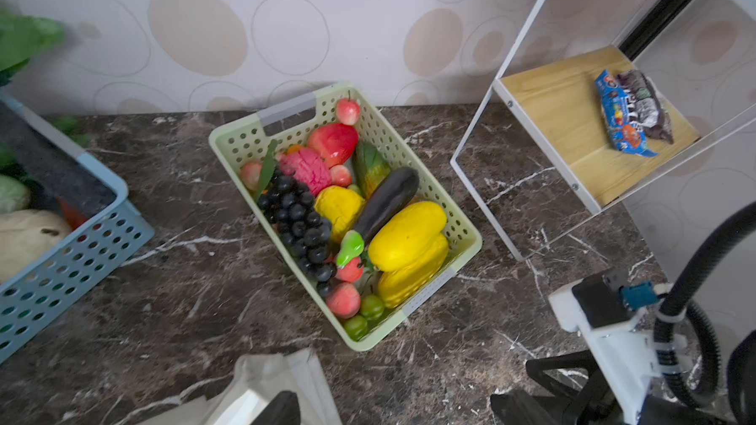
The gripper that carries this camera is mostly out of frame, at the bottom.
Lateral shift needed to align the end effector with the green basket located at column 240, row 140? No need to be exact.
Left: 20 centimeters
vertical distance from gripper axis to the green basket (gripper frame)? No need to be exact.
Up: 4 centimeters
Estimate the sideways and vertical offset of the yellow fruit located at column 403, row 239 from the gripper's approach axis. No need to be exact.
Right: 1 centimeter / down: 5 centimeters
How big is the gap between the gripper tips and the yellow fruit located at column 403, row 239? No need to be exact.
Roughly 23 centimeters
